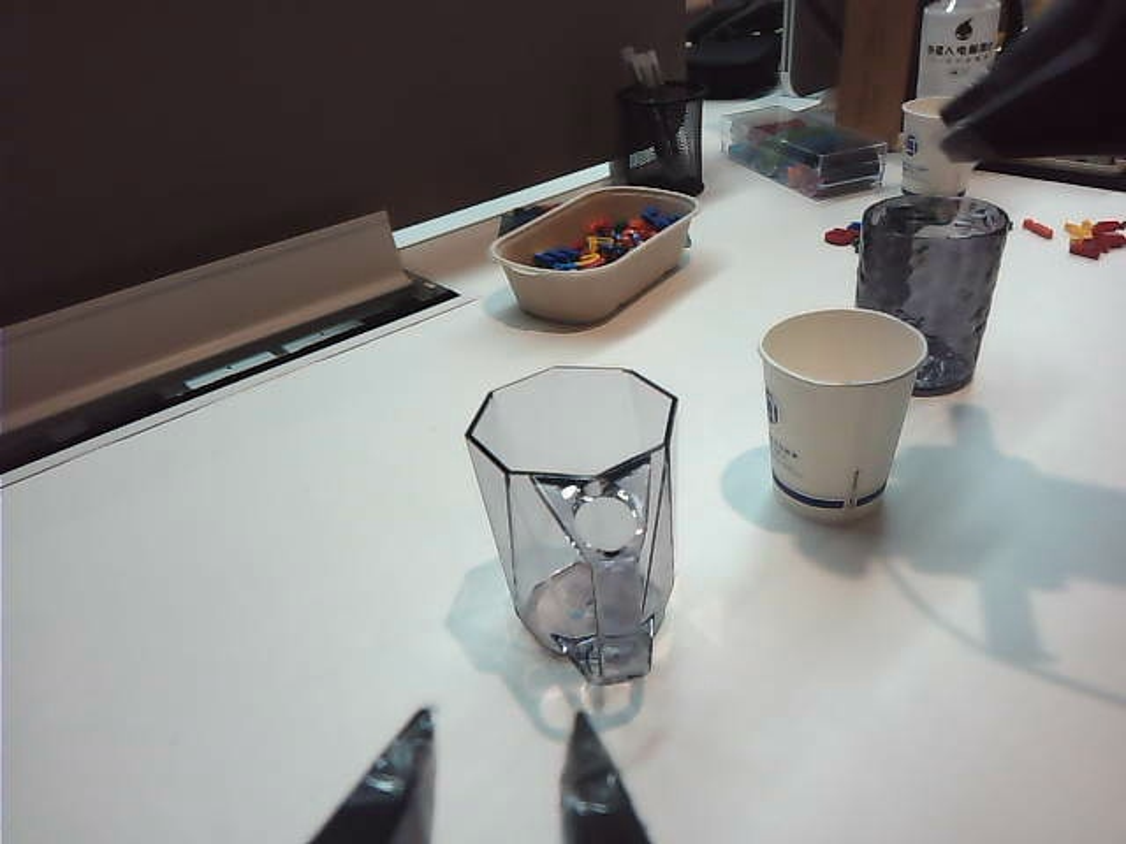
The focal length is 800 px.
Tapping the white paper cup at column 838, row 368 on its left edge sends it which way, away from the centre or toward the centre of the image?
Answer: away from the centre
Which side of the image, left or right, is nearer to the dark tumbler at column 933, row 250?
Answer: right
